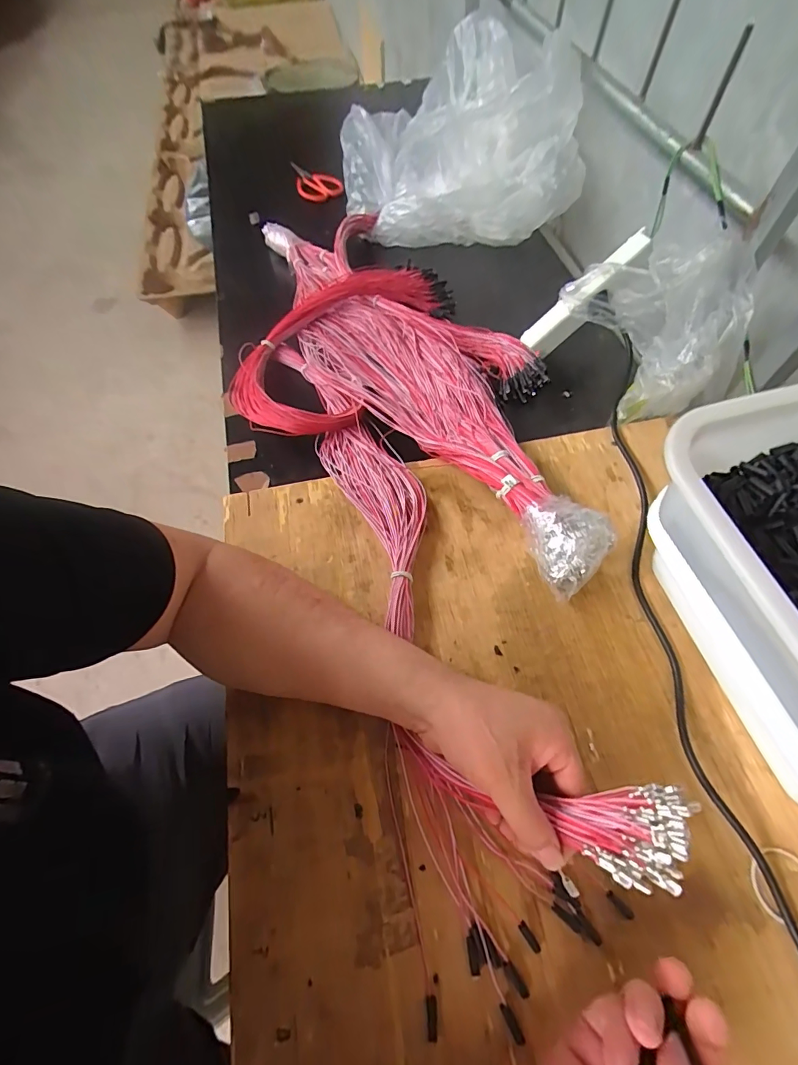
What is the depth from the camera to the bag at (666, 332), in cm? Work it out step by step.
Edge pixels: (559, 296), (749, 249)
True size parallel to the image plane: about 22.9 cm
Size in pixels = sqrt((749 - 559)^2 + (296 - 249)^2) = 196 px
Focal length: about 450 px
Depth = focal length * true size / size in pixels = 450 * 22.9 / 196 = 52.6 cm
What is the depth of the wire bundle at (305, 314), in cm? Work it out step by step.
Edge pixels: (399, 268), (275, 433)
True size parallel to the image plane: about 30.0 cm
Size in pixels = sqrt((399 - 275)^2 + (433 - 268)^2) = 206 px
Depth = focal length * true size / size in pixels = 450 * 30.0 / 206 = 65.5 cm
